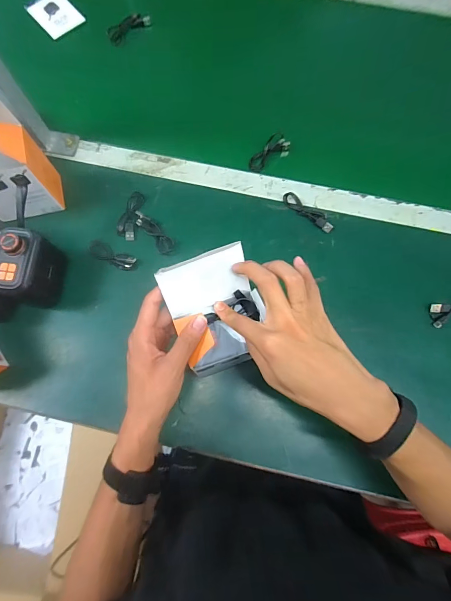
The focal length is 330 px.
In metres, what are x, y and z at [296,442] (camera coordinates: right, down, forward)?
(0.096, 0.193, 0.451)

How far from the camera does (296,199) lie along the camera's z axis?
0.53 meters

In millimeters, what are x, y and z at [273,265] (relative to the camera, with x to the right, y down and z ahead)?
(47, -35, 332)

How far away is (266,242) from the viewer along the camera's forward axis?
0.53 metres

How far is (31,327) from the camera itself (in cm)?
47.5

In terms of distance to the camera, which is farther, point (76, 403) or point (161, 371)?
point (76, 403)

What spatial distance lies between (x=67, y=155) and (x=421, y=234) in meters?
0.57

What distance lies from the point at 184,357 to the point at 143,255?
225 mm

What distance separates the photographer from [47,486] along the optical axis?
992 millimetres

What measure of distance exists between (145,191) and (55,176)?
13.6 centimetres

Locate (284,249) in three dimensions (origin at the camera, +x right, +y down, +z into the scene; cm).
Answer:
(9.2, -7.9, 52.7)

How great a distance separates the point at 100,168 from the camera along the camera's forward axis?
21.59 inches

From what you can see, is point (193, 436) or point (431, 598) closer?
point (431, 598)

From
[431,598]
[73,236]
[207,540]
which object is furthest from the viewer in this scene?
[73,236]

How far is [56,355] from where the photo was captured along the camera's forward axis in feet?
1.54

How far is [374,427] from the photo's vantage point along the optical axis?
12.18 inches

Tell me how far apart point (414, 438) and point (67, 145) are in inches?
24.88

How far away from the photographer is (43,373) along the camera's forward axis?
462mm

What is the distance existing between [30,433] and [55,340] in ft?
2.55

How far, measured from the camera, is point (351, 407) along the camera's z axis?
30.9 centimetres

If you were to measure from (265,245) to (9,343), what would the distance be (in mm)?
404

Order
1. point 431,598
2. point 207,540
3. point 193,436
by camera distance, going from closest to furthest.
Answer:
point 431,598 → point 207,540 → point 193,436

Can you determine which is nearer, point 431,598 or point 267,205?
point 431,598
